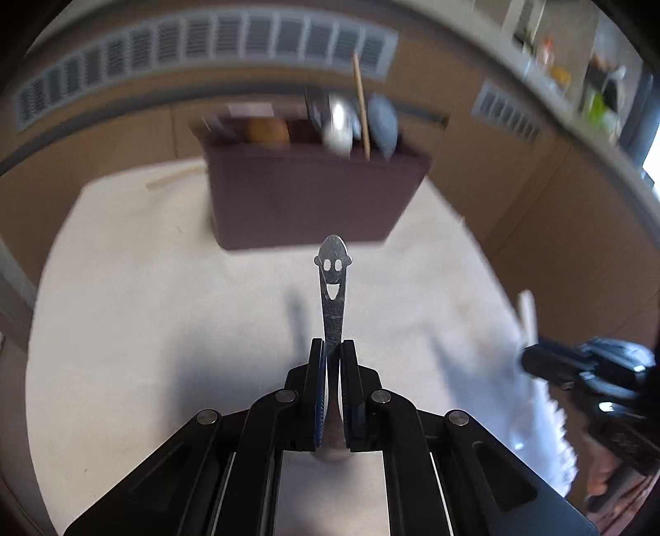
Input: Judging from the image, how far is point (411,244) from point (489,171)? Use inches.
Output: 16.2 in
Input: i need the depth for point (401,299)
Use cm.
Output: 23.0 cm
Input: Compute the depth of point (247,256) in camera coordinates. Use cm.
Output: 22.0 cm
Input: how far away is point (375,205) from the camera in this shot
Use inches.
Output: 8.3 in
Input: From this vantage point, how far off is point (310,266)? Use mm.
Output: 229 mm
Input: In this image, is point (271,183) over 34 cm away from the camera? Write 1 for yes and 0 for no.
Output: 0
